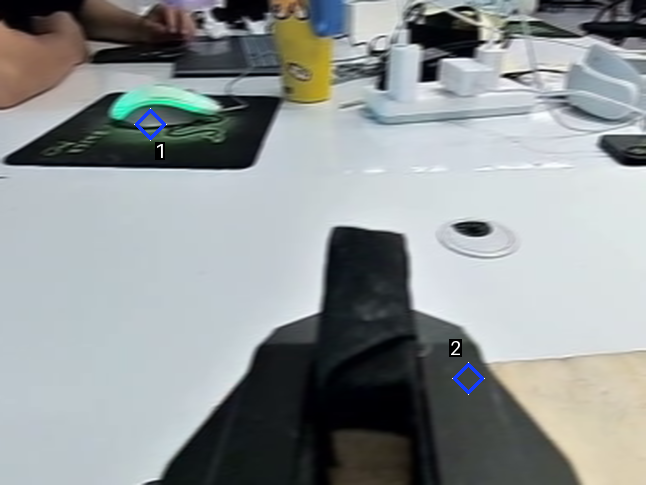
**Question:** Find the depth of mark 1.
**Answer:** approximately 24.5in

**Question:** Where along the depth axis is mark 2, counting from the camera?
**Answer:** approximately 2.6in

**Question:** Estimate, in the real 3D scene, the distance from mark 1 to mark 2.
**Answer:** approximately 24.4in

